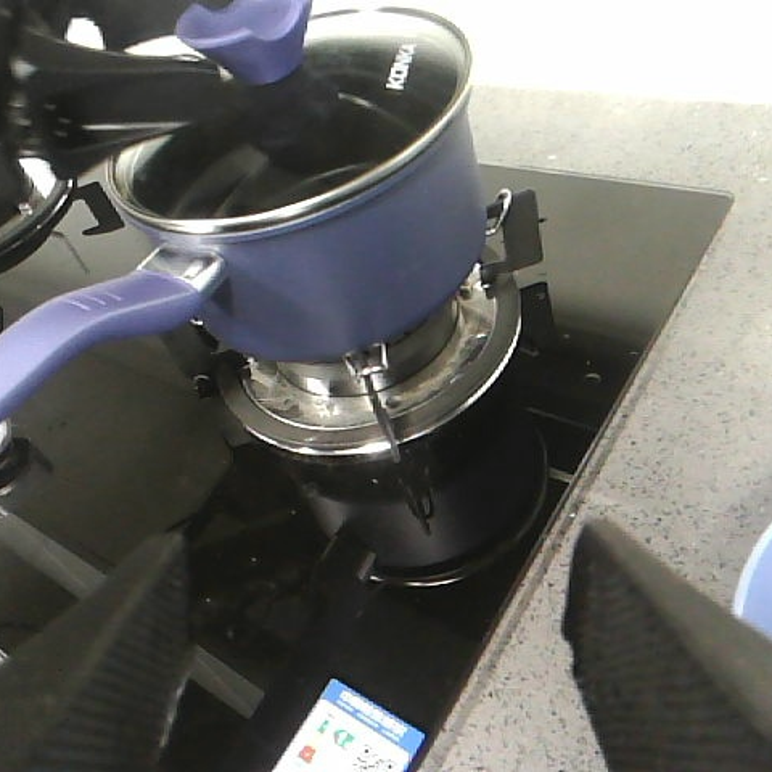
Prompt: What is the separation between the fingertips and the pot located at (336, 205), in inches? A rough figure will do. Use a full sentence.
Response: From the end effector fingertips to the pot located at (336, 205) it is 8 in.

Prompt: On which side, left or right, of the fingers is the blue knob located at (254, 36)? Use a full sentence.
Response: With respect to the fingers, the blue knob located at (254, 36) is located on the left.

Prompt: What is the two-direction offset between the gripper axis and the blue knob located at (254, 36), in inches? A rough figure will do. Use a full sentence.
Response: To center the blue knob located at (254, 36) on the tool axis, the gripper moves 2 in left and 3 in up.

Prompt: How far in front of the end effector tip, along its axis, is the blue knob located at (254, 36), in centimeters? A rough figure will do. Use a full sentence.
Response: To be level with the blue knob located at (254, 36), the gripper must still advance 22 cm.

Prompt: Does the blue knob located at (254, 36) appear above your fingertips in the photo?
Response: Yes.

